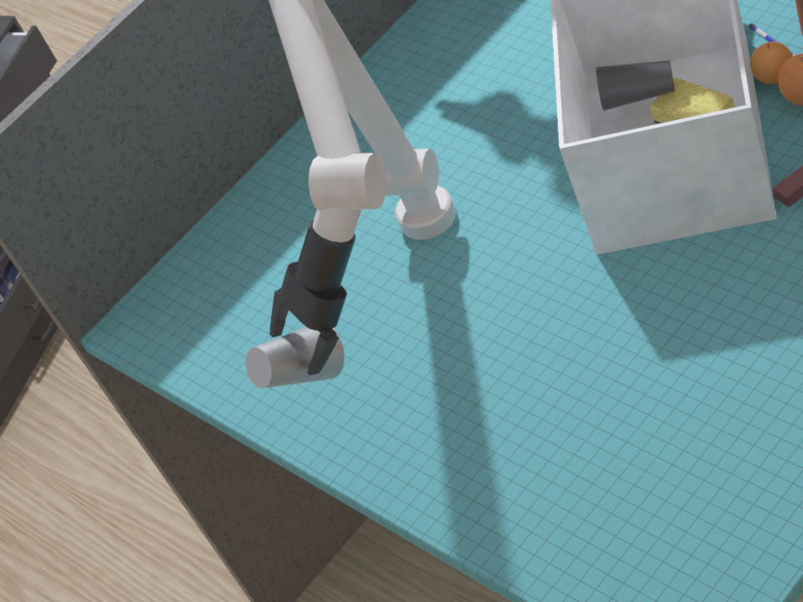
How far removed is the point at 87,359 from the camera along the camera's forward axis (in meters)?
2.837

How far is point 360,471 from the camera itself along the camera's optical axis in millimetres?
2466

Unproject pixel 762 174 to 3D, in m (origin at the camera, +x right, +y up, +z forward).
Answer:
(0.495, 0.174, 2.465)

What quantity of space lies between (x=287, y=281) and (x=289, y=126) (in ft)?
2.584

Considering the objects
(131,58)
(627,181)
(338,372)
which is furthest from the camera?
(131,58)

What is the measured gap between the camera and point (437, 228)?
270.1 cm

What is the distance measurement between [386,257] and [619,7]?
0.517m

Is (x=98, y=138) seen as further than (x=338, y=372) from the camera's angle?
Yes

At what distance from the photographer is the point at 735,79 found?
8.962 feet

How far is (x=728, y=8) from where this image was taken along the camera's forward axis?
8.939 feet

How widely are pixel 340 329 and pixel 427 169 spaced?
0.270 m

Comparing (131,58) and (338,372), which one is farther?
(131,58)

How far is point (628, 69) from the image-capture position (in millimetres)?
2682

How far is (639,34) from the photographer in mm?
2765

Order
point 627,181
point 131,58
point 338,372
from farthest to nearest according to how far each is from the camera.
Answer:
1. point 131,58
2. point 627,181
3. point 338,372

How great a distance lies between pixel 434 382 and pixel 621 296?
29.0 cm

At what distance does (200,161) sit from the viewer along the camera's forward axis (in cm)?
286.5

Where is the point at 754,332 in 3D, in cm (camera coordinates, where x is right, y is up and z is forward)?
(47.3, -4.2, 241.1)

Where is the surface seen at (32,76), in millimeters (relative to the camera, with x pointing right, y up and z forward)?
(-804, 489, 3912)

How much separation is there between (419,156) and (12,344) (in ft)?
5.244

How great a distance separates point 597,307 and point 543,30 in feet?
2.044

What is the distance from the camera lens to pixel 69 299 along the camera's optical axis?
2766 millimetres
